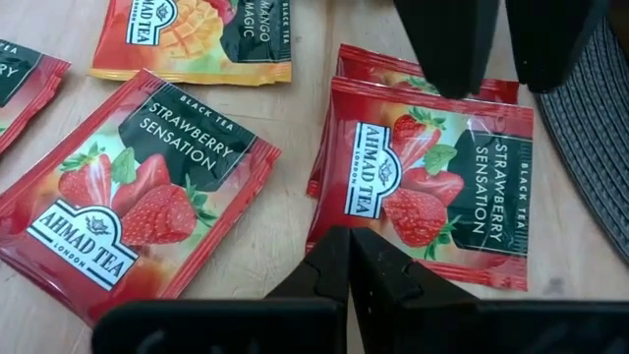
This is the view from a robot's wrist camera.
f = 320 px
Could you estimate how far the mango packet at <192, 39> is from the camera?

Around 123 millimetres.

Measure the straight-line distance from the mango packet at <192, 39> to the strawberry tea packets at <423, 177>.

Around 101 millimetres.

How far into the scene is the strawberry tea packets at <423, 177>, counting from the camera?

Around 111 millimetres.

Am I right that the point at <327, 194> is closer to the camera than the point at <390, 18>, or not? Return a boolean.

True

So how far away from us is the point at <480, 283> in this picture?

Around 102 millimetres.

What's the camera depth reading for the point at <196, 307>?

Around 36 millimetres.

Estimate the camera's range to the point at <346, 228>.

Around 101 millimetres.

